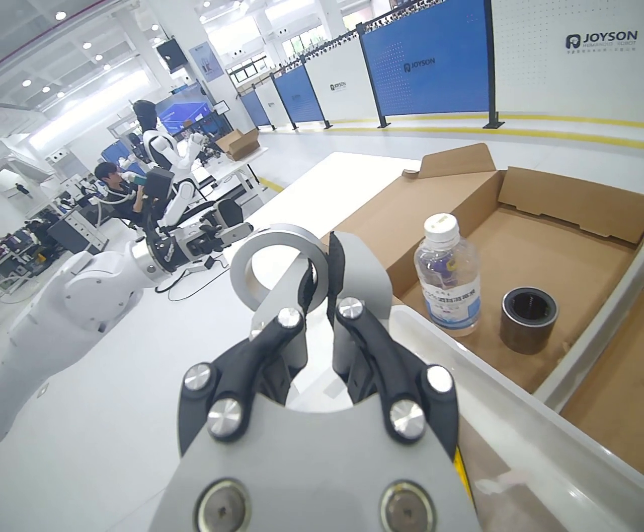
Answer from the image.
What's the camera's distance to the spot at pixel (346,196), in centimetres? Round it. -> 71
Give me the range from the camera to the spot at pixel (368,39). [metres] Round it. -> 2.53
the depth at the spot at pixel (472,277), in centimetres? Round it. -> 24
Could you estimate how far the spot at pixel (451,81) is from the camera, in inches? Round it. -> 85
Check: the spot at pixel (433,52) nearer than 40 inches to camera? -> no
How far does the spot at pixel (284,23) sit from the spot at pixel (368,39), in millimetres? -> 3771
